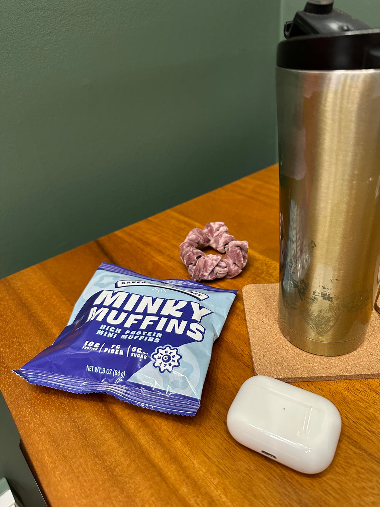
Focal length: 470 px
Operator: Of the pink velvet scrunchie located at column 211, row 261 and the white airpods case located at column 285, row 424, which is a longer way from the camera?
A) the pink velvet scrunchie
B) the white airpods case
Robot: A) the pink velvet scrunchie
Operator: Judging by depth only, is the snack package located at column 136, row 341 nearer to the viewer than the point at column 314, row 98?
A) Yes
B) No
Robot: B) No
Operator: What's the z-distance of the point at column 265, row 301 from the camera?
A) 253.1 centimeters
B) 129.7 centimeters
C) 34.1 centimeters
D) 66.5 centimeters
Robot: C) 34.1 centimeters
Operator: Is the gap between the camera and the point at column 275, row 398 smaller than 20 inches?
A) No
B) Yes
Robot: B) Yes
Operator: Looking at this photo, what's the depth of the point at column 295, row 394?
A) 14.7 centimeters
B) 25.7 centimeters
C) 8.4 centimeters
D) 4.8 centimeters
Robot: B) 25.7 centimeters
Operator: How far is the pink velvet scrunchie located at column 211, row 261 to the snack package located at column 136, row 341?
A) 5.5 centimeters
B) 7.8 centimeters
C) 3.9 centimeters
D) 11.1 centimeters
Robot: D) 11.1 centimeters
